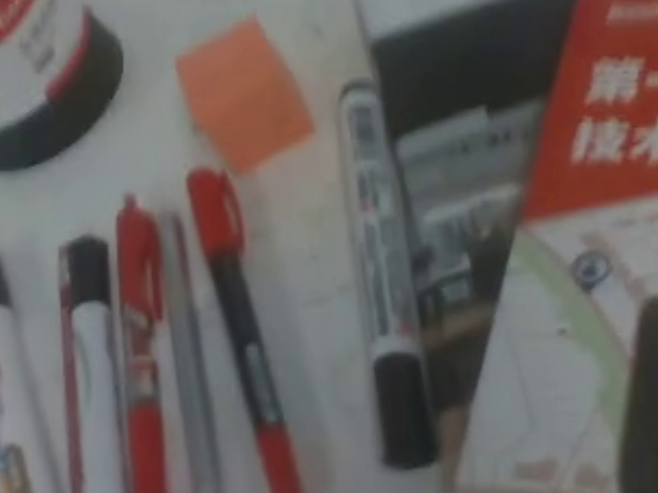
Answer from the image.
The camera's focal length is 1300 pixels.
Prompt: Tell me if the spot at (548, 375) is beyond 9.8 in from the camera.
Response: yep

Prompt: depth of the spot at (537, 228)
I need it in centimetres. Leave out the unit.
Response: 39.9

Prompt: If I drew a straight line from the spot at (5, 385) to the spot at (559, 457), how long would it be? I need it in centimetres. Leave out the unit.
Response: 20.5

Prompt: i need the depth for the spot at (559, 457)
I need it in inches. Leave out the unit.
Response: 14.0

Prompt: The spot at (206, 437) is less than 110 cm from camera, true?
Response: yep

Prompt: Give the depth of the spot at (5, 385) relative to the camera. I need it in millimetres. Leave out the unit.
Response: 462

